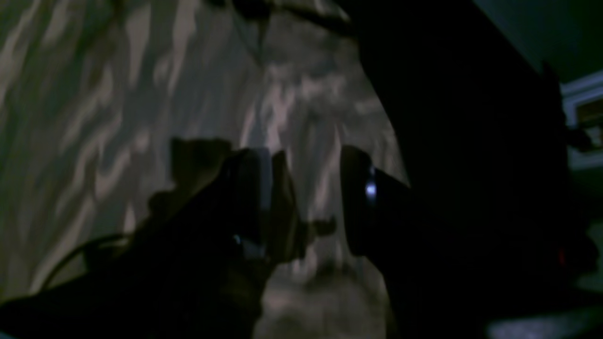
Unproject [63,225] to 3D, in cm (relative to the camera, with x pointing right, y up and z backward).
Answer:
(-13.4, -3.1, -14.3)

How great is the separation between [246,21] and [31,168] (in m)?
0.182

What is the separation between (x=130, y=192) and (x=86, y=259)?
1.67 inches

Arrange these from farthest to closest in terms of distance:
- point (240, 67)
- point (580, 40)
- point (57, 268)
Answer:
point (580, 40), point (240, 67), point (57, 268)

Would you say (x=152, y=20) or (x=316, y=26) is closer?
(x=152, y=20)

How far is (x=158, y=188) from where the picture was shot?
0.556 ft

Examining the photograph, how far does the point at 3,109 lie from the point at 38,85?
2.1cm

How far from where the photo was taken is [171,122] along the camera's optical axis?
180mm

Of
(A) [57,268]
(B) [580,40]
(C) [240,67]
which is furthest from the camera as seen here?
(B) [580,40]

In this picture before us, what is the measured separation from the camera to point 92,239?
148mm

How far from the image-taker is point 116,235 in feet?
0.507

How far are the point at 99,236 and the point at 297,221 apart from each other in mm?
135

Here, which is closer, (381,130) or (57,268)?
(57,268)

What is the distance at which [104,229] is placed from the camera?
5.97 inches

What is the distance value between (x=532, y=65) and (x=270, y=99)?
23.22 inches

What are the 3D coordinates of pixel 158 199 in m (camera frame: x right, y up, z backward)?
(-0.094, -0.020, -0.168)

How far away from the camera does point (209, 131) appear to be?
0.632ft

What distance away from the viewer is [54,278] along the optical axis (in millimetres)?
137

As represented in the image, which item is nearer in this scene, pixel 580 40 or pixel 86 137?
pixel 86 137

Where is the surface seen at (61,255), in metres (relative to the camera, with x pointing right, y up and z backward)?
(-0.133, -0.047, -0.140)

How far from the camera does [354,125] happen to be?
0.891 feet

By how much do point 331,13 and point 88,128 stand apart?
250 millimetres

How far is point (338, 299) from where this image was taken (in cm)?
21.7
